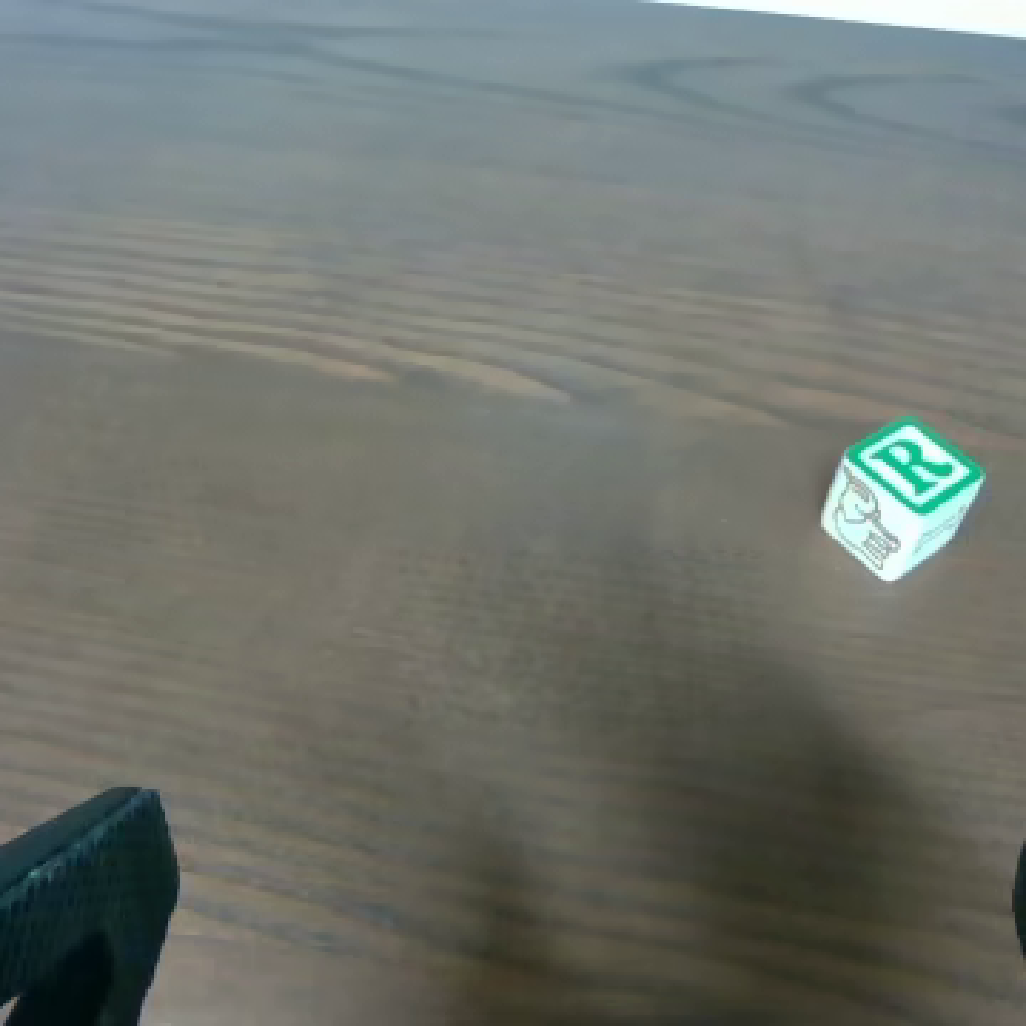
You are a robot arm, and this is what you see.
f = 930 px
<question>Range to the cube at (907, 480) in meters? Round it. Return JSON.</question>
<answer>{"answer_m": 0.26}</answer>
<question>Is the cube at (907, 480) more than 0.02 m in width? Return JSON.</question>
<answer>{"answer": true}</answer>
